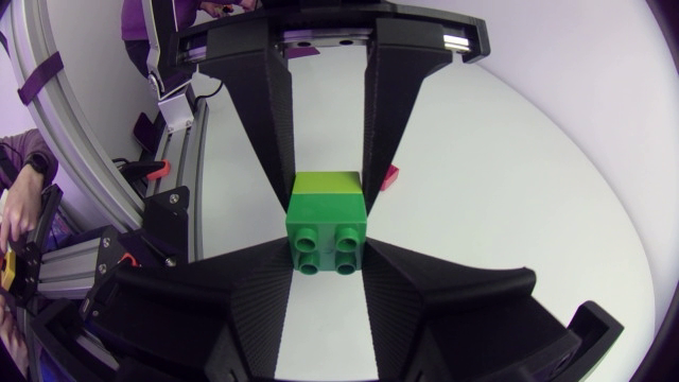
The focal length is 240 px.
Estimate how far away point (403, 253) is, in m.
0.074
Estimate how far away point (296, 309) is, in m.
0.217
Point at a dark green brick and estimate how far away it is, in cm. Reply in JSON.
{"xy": [327, 232], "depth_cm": 9.2}
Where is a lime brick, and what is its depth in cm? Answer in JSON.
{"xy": [328, 186], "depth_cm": 11.0}
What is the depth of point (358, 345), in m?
0.190
